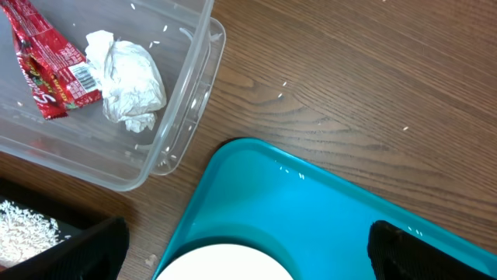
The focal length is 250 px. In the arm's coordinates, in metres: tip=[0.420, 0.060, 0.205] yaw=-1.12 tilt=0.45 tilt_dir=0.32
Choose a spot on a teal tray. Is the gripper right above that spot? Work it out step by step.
Teal tray: pixel (272, 204)
Spot straight below the gripper: (237, 166)
Gap right in the image ≈ 0.042 m
Gap up in the image ≈ -0.046 m
Image right, in the arm's axes = (cos(yaw), sin(yaw)) = (cos(-1.12), sin(-1.12)) = (0.436, -0.900)
Image up, in the arm's axes = (-sin(yaw), cos(yaw)) = (0.900, 0.436)
Move = gap right · image right + gap up · image up = 0.042 · (0.436, -0.900) + (-0.046) · (0.900, 0.436) = (-0.023, -0.058) m
Goal = tip + move = (0.420, 0.060) + (-0.023, -0.058) = (0.397, 0.002) m
Length of the move = √((-0.023)² + (-0.058)²) = 0.062 m
Lined up (within 0.02 m)? 0.062 ≥ 0.02, so no
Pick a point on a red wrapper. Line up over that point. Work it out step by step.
Red wrapper: pixel (52, 61)
Spot straight below the gripper: (237, 166)
Gap right in the image ≈ -0.180 m
Gap up in the image ≈ 0.106 m
Image right, in the arm's axes = (cos(yaw), sin(yaw)) = (cos(-1.12), sin(-1.12)) = (0.436, -0.900)
Image up, in the arm's axes = (-sin(yaw), cos(yaw)) = (0.900, 0.436)
Move = gap right · image right + gap up · image up = -0.180 · (0.436, -0.900) + 0.106 · (0.900, 0.436) = (0.017, 0.208) m
Goal = tip + move = (0.420, 0.060) + (0.017, 0.208) = (0.437, 0.268) m
Length of the move = √(0.017² + 0.208²) = 0.209 m
Lined up to begin with (within 0.02 m)? 0.209 ≥ 0.02, so no
